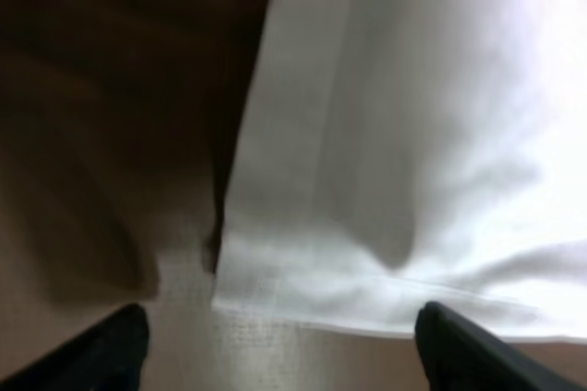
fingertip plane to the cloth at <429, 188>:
3.4 cm
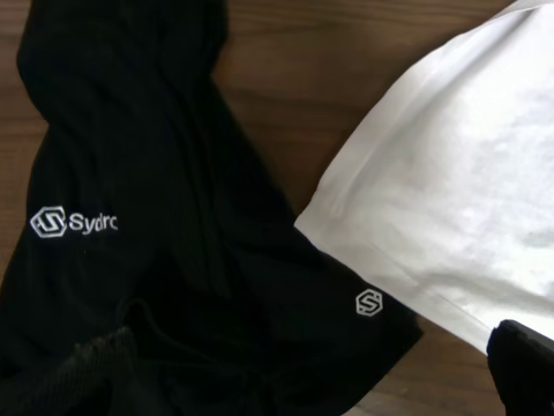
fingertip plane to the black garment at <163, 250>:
13.6 cm
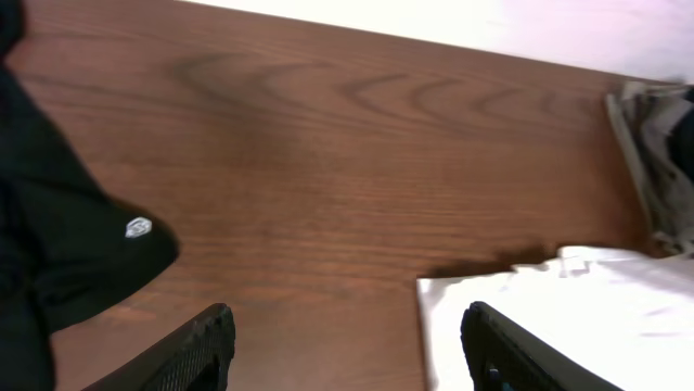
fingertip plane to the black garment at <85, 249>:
17.0 cm
